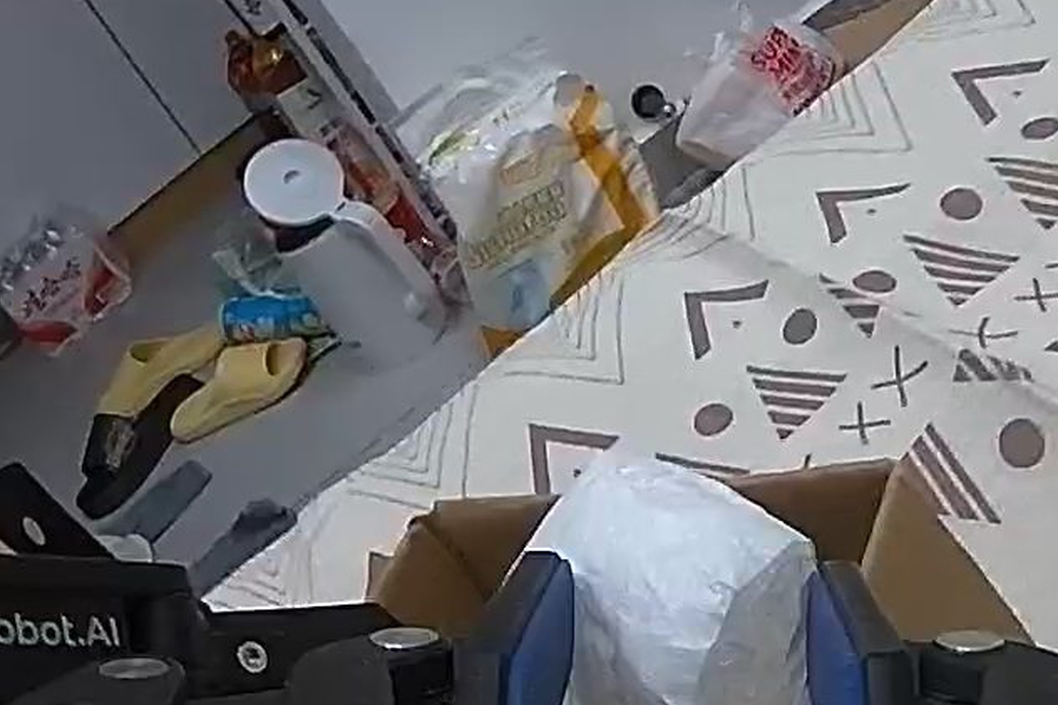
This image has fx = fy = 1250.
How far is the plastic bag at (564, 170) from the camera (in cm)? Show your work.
Actual size ≈ 20.9 cm
Opposite edges: (456, 225), (628, 139)
Size in the image = √((628 − 456)² + (225 − 139)²) = 192 px
Distance = focal length × actual size ÷ size in the image = 1250 × 20.9 ÷ 192 = 136.1 cm
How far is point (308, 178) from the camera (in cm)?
149.1
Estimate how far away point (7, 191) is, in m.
2.337
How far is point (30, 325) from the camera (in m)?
2.262
